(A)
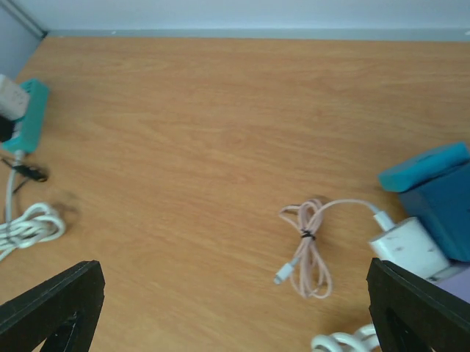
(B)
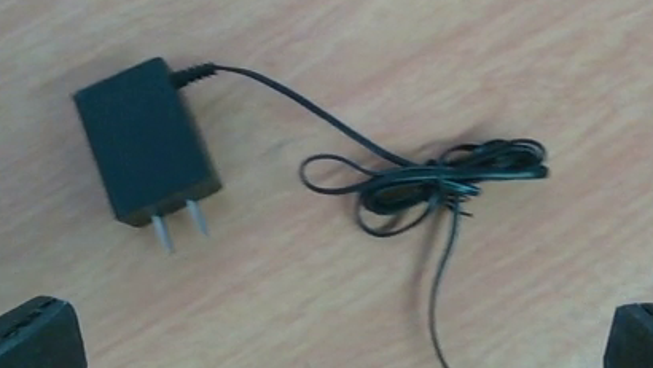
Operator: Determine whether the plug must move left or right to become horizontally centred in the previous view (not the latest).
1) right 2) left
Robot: 2)
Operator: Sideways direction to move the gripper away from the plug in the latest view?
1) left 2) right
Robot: 2)
